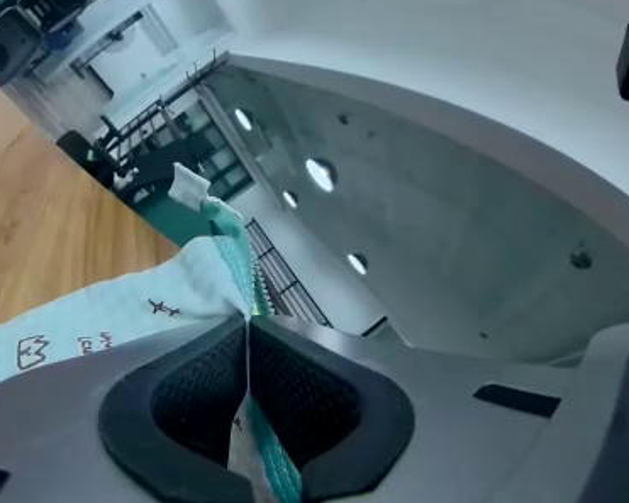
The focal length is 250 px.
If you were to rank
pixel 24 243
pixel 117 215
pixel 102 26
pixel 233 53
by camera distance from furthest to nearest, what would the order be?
pixel 233 53
pixel 102 26
pixel 117 215
pixel 24 243

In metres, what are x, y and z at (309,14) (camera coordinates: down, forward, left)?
(-3.269, 2.696, -0.136)

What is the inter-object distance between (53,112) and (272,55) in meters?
2.557

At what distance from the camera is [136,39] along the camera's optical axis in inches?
137.02

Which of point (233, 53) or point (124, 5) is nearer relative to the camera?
point (124, 5)

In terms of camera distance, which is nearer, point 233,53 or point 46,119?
point 46,119

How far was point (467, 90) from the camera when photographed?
115.5cm

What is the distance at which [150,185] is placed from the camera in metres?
1.310

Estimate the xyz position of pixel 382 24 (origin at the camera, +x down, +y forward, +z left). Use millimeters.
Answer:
(-2029, 1859, -773)

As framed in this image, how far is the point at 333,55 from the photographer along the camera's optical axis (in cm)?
175.8

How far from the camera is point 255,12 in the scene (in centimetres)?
252.9

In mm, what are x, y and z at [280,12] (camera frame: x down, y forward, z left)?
(-3449, 2737, 286)

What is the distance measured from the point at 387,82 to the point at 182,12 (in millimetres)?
5162

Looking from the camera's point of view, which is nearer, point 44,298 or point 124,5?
point 44,298

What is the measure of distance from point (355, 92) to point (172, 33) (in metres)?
4.918

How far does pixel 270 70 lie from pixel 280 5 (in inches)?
65.88

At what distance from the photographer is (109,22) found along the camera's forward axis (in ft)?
4.995

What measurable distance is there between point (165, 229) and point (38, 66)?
9.537ft

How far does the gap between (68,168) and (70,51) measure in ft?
9.684

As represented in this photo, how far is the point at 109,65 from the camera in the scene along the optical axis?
11.321 feet

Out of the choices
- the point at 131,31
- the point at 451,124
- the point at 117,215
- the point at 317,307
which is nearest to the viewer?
the point at 117,215

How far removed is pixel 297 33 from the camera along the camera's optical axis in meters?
2.382

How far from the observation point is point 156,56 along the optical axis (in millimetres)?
3999
